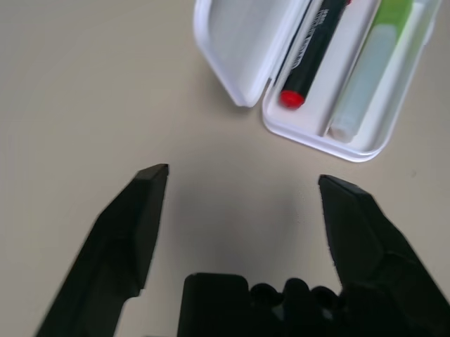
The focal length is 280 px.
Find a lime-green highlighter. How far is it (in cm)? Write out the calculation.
Pixel: (392, 14)
Edge pixels: (357, 62), (383, 73)
Apparent size = sqrt((383 - 357)^2 + (73 - 62)^2) = 28 px
True size ≈ 1.9 cm
Depth = focal length * true size / apparent size = 280 * 1.9 / 28 = 19.0 cm
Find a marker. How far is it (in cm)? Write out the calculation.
Pixel: (297, 86)
Edge pixels: (302, 46), (323, 56)
Apparent size = sqrt((323 - 302)^2 + (56 - 46)^2) = 23 px
True size ≈ 1.7 cm
Depth = focal length * true size / apparent size = 280 * 1.7 / 23 = 20.7 cm
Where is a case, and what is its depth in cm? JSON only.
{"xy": [244, 36], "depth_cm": 16.5}
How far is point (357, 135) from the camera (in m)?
0.189
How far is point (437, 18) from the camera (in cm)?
19.6
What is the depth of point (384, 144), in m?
0.182
